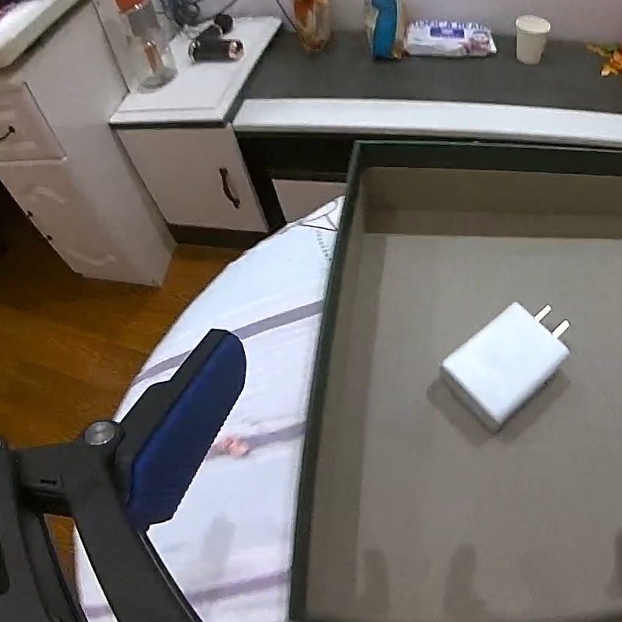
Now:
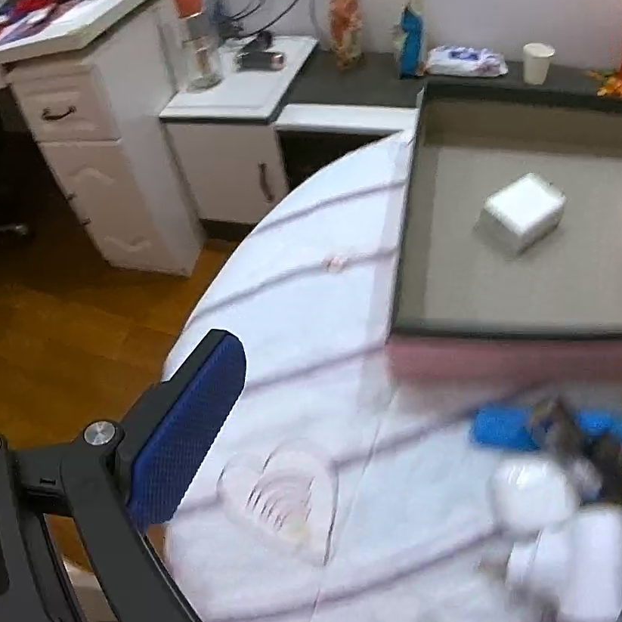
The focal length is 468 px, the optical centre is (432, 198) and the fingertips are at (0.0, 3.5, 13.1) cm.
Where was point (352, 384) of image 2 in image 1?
[268, 616]
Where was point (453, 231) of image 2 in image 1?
[401, 393]
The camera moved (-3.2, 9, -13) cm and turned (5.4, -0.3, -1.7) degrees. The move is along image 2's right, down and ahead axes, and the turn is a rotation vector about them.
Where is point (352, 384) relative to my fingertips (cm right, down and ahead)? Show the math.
Match in image 1: (268, 616)
Lens distortion: too large to triangulate
Depth by eye ≈ 24.8 cm
Right of the camera ≈ -4.6 cm
Down from the camera ≈ 10.6 cm
Offset = (right, down, depth) - fingertips = (-4.6, 10.6, 24.8) - (0.0, 3.5, 13.1) = (-4.6, 7.1, 11.7) cm
Between the fingers? no
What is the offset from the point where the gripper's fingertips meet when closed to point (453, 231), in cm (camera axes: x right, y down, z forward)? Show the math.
Match in image 1: (401, 393)
Lens distortion: noticeable, but triangulation still works here
Corrected for the turn = (401, 393) rotated by (-5.4, 0.3, 1.7) degrees = (395, 446)
Parallax in y = 446 - 231 = 215 px
Pixels from centre = 446 - 198 = 248 px
Depth = (focal length * move down - pixels from centre * move ahead) / parallax = (468 * 9 - 248 * (-13)) / 215 = (4212 - (-3224)) / 215 = 7436 / 215 = 34.6 cm
Right of the camera = (x - centre x) * depth / focal length = (453 - 432) * 34.6 / 468 = 1.6 cm
Down from the camera = (y - centre y) * depth / focal length = (231 - 198) * 34.6 / 468 = 2.4 cm
Offset = (right, down, depth) - fingertips = (1.6, 2.4, 34.6) - (0.0, 3.5, 13.1) = (1.6, -1.1, 21.5) cm
Between the fingers? no
